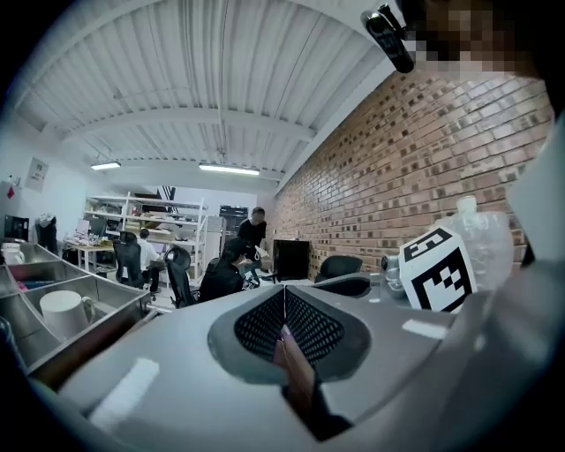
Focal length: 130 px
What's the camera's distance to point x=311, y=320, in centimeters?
7cm.
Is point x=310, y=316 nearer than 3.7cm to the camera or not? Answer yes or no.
No.
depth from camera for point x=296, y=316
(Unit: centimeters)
9cm.
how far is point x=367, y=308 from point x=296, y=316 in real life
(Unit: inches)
2in.
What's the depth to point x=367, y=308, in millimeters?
61mm.
